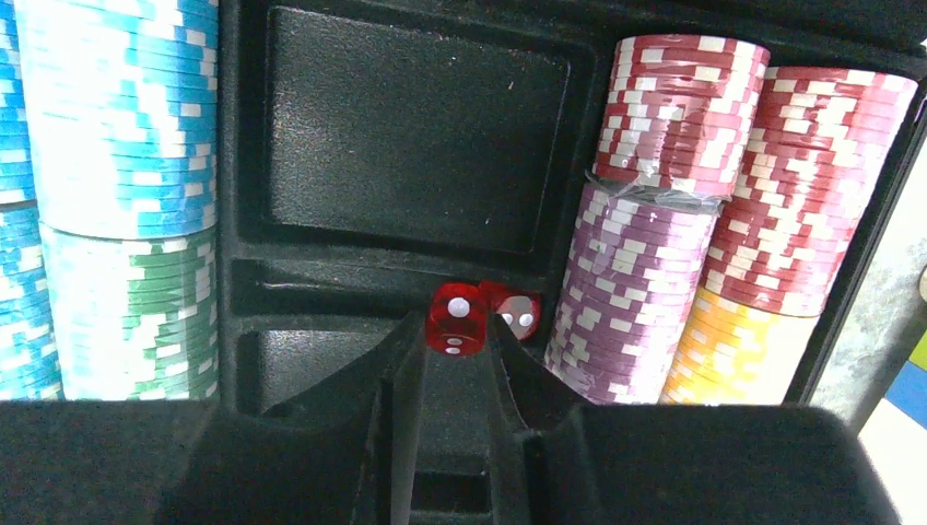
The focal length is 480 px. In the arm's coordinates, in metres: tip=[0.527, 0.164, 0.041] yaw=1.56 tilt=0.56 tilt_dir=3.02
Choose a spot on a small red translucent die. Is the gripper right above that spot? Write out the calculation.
Small red translucent die: at (458, 312)
Where the gripper would land: (453, 319)
Gap right in the image ≈ 0.001 m
Gap up in the image ≈ 0.005 m
Image right, in the arm's axes = (cos(yaw), sin(yaw)) = (cos(1.56), sin(1.56)) = (0.011, 1.000)
Image up, in the arm's axes = (-sin(yaw), cos(yaw)) = (-1.000, 0.011)
Move = gap right · image right + gap up · image up = 0.001 · (0.011, 1.000) + 0.005 · (-1.000, 0.011) = (-0.005, 0.001) m
Target = tip + move = (0.527, 0.164) + (-0.005, 0.001) = (0.522, 0.165) m
Distance to move = √((-0.005)² + 0.001²) = 0.005 m
Lined up (within 0.02 m)? 0.005 < 0.02, so yes
